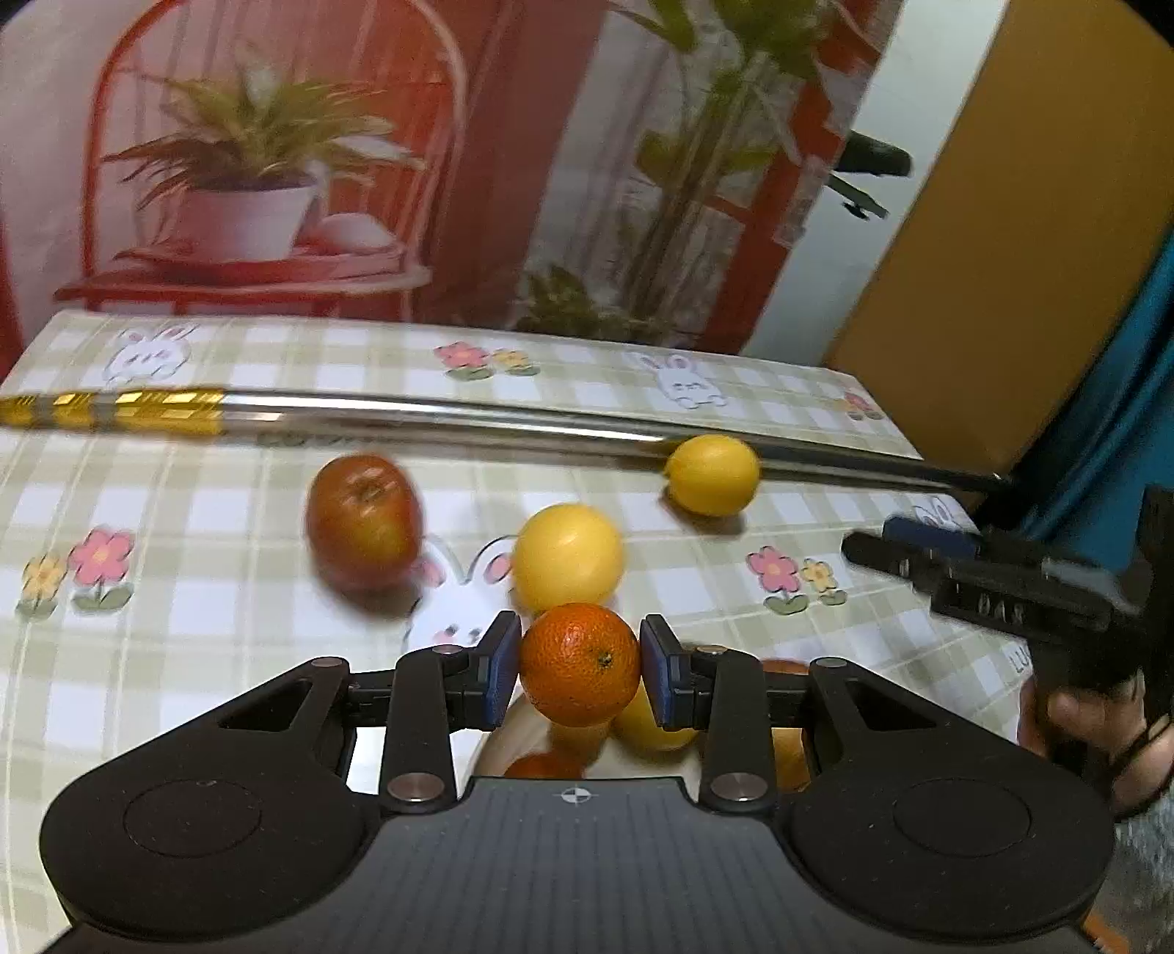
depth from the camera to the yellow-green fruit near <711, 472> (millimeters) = 338
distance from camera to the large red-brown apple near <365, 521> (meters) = 0.225
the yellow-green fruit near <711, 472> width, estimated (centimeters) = 6.2
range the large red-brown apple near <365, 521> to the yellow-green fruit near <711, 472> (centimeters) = 21.1
